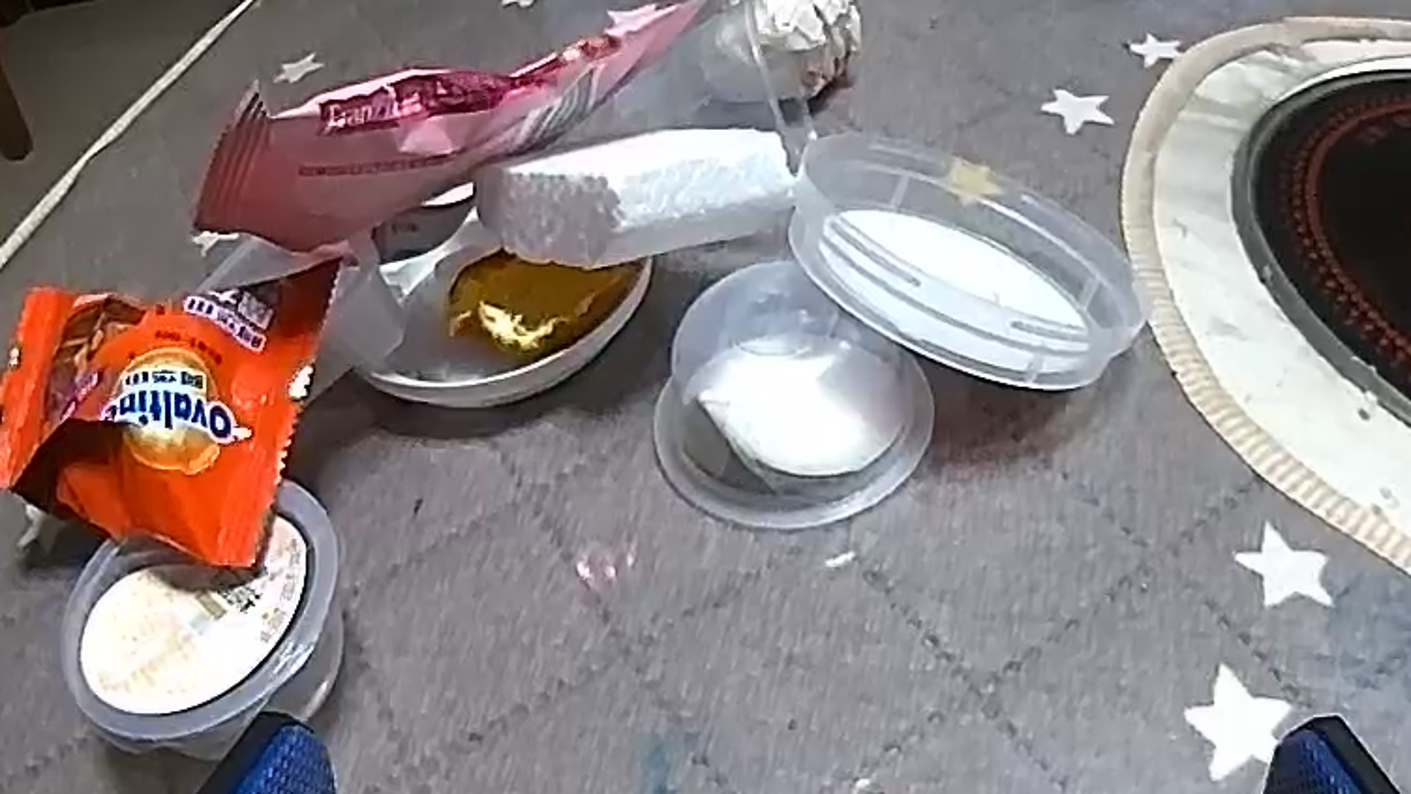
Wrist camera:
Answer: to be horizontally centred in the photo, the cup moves right.
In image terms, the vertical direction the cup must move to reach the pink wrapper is up.
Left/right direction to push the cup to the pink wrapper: right.
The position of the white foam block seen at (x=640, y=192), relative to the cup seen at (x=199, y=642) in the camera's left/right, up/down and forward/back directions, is 8.7 cm right, 9.4 cm up and 4.1 cm forward.
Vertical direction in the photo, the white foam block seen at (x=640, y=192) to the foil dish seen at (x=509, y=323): down.
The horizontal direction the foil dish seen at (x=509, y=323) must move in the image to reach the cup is left.
